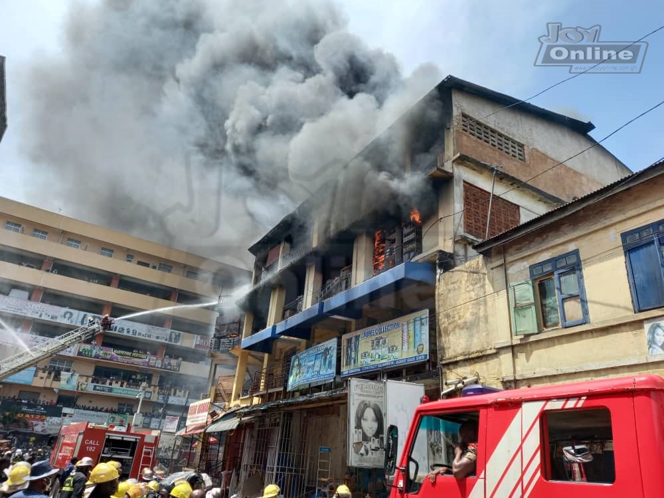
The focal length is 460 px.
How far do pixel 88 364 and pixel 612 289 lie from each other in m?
40.0

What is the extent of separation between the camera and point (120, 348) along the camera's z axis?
4106cm

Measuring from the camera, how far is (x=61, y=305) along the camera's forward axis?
40469 millimetres

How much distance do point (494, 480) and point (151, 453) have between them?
1423cm

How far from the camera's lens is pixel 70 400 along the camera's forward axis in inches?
1423

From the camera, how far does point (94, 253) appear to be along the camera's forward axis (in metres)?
42.2

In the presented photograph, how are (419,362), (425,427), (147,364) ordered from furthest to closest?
(147,364), (419,362), (425,427)

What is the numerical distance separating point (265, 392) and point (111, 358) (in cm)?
2557

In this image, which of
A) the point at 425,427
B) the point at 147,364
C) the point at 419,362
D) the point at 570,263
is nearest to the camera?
the point at 425,427

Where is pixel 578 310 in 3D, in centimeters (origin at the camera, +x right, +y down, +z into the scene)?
(437, 109, 816)

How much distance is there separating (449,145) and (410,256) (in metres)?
3.38

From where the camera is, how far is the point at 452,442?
4465 mm

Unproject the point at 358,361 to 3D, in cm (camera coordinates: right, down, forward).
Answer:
(74, 316, 1290)

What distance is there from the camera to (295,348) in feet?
62.7

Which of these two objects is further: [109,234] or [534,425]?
[109,234]

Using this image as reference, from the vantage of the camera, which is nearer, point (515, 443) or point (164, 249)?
point (515, 443)

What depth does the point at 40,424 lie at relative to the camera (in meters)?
32.9

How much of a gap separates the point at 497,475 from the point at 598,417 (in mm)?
934

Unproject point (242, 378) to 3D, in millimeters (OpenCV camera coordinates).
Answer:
(-4222, 6137, 21719)

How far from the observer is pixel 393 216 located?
47.6 ft

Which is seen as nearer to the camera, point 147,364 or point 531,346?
point 531,346

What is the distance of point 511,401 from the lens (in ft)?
13.0

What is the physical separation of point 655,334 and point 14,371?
2271 cm
